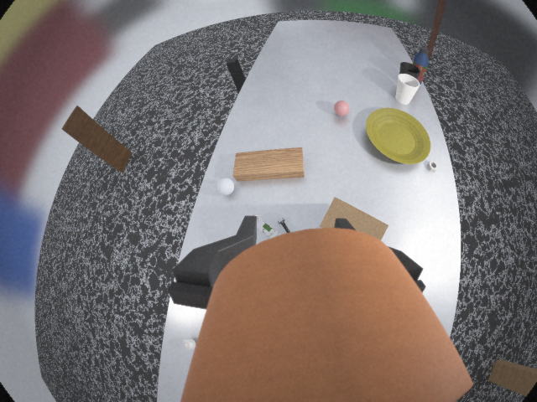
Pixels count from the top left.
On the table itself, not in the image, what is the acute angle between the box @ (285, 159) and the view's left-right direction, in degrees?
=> 2
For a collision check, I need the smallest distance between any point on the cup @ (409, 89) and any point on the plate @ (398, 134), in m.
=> 0.062
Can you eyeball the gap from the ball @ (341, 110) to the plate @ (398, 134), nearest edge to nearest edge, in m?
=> 0.053
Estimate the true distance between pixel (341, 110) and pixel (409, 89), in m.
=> 0.225
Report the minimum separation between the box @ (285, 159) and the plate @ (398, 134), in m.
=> 0.166
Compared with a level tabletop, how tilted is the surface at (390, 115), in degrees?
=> 29
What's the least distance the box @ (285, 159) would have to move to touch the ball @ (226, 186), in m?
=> 0.009
